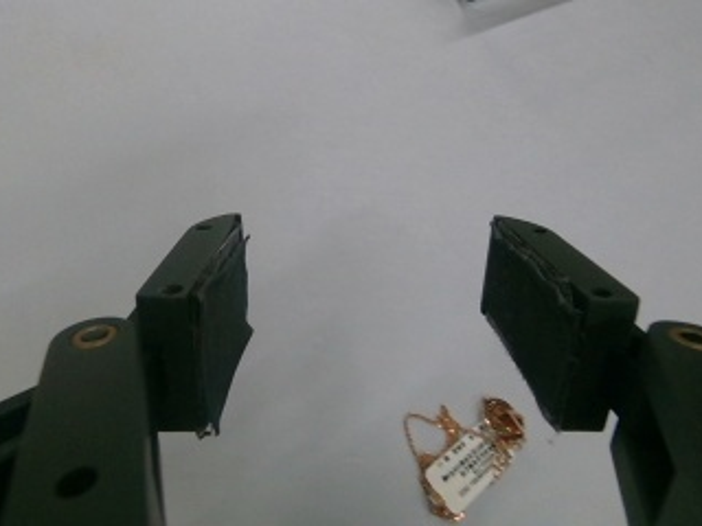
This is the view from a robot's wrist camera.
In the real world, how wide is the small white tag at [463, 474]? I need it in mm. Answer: Roughly 16 mm.
